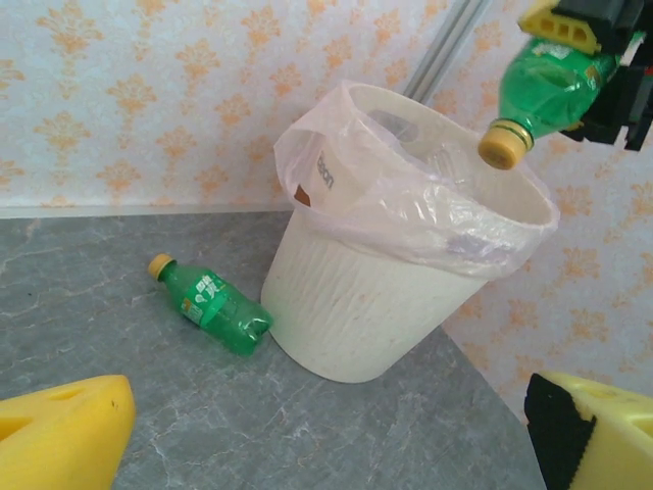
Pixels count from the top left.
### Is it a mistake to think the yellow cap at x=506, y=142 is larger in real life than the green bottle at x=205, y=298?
Yes

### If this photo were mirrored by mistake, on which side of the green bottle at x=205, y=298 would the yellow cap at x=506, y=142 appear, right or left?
Left

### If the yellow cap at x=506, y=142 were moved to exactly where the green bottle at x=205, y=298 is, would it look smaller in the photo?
Yes

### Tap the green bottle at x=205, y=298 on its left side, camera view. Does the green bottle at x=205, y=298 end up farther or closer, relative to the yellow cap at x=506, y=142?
Closer

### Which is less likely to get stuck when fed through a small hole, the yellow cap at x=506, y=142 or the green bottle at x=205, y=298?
The yellow cap

